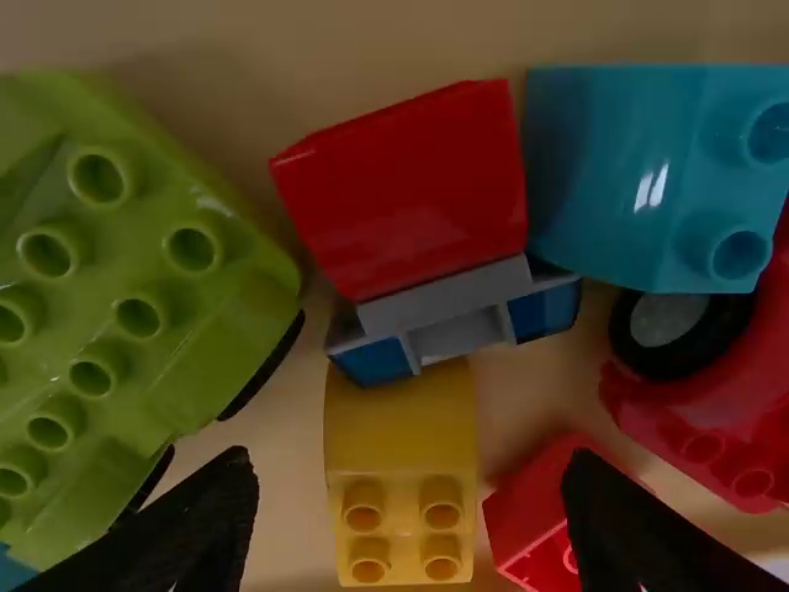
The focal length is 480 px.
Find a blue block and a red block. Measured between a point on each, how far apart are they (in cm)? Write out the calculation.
Blue block: at (658, 163), depth ≈ 6.6 cm
Red block: at (403, 196), depth ≈ 7.0 cm
Difference across the image ≈ 3.6 cm
Depth difference = 7.0 - 6.6 = 0.4 cm
Straight-line distance = √(difference across the image² + depth difference²) = √(3.6² + 0.4²) = 3.6 cm
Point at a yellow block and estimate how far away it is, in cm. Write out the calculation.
Location: (401, 438)
Edges: (327, 475), (476, 470)
Apparent size = √((476 - 327)² + (475 - 470)²) = 149 px
Actual size ≈ 2.9 cm
Distance from the camera = focal length · actual size / apparent size = 480 · 2.9 / 149 = 9.3 cm
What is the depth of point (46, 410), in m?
0.083
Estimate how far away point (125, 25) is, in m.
0.083
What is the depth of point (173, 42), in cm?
8.4
